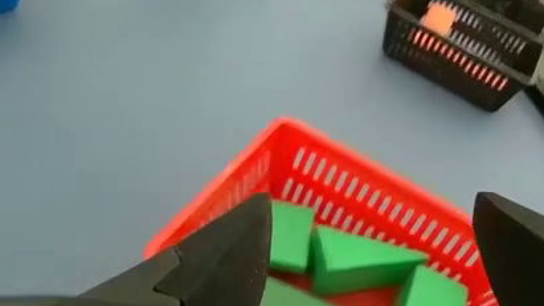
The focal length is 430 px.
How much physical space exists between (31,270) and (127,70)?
16.3 centimetres

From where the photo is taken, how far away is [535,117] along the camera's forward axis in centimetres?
40.2

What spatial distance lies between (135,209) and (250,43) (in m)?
0.200

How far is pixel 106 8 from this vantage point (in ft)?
1.259

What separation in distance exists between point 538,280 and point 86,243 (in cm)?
21.6

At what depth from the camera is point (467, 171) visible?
0.327 m

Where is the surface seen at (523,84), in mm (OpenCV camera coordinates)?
(221, -60, 348)

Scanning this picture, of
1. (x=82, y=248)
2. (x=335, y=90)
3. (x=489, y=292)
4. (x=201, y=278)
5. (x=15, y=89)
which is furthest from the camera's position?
(x=335, y=90)

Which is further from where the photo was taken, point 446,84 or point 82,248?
point 446,84

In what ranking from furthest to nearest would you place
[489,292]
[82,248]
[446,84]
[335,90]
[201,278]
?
[446,84] > [335,90] > [82,248] > [489,292] > [201,278]

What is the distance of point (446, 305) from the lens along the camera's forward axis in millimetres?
207

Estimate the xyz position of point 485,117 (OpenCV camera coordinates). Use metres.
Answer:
(0.204, -0.034, 0.385)

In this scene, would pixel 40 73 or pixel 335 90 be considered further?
pixel 335 90

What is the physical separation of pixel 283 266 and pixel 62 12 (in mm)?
285

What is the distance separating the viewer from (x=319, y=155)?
242 millimetres

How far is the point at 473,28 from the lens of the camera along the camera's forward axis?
17.54 inches

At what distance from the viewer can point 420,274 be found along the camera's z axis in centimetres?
21.6

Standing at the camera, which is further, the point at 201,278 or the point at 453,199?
the point at 453,199

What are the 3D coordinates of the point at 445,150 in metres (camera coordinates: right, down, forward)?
(0.144, -0.002, 0.340)

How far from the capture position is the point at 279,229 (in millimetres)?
231

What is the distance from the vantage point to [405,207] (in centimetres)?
22.9

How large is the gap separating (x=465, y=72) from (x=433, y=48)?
0.037m

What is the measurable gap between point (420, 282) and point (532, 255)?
149mm
